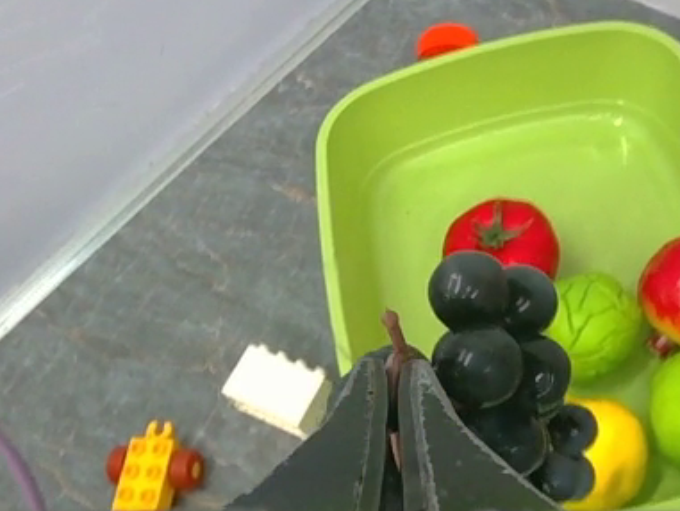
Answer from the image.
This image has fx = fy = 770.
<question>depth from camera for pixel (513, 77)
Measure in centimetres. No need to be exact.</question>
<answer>About 59 cm</answer>
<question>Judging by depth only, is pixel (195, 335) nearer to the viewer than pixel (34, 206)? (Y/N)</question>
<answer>Y</answer>
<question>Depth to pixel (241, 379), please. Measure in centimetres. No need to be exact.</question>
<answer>About 53 cm</answer>
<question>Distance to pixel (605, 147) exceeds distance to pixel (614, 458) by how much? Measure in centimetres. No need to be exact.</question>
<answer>About 18 cm</answer>
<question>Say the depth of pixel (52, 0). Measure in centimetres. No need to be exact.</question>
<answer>About 63 cm</answer>
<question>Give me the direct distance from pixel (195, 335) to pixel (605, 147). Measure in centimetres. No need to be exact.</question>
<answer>About 35 cm</answer>
